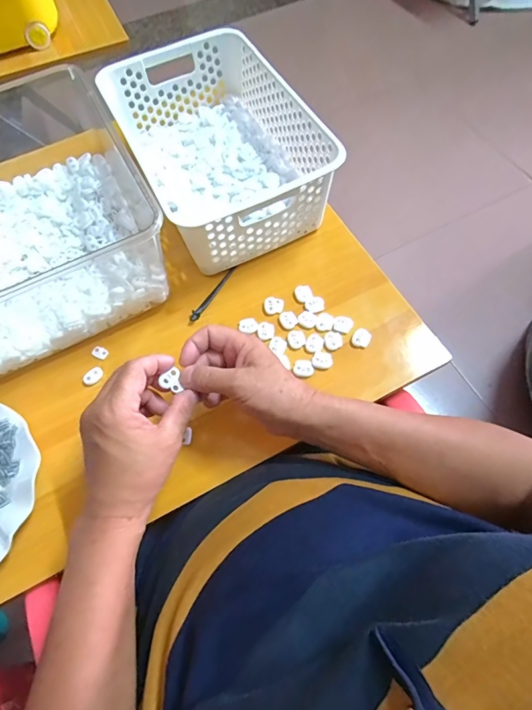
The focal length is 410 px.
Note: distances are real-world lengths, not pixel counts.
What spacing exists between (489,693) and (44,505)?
0.398 metres

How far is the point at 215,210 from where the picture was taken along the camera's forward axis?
515 millimetres

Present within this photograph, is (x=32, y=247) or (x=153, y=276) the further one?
(x=32, y=247)

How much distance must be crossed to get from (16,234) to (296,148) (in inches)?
15.01

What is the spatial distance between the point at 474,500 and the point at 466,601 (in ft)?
0.553

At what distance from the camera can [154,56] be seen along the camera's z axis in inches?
21.43

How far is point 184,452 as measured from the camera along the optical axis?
0.432 m

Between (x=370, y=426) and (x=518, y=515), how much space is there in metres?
0.137

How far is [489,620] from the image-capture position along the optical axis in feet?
0.622

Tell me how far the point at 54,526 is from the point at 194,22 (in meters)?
2.097

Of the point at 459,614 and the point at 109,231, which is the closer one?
the point at 459,614

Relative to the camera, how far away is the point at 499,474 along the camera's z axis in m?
0.344

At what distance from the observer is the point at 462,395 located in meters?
0.950

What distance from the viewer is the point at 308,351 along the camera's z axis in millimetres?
467

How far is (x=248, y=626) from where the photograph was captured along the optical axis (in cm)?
25.9

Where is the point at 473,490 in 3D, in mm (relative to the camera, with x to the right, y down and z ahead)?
(179, 117, 352)

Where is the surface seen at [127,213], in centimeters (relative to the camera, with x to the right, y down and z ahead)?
(-18.1, -18.5, 53.3)

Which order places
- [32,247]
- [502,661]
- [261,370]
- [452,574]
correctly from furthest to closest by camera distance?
1. [32,247]
2. [261,370]
3. [452,574]
4. [502,661]

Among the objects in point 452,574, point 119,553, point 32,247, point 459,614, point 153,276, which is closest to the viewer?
point 459,614

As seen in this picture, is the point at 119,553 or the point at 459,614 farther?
the point at 119,553

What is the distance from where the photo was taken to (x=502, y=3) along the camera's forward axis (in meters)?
1.659

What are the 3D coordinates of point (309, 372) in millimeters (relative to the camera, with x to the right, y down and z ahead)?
(48, 19, 453)

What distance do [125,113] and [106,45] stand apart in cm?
35.1
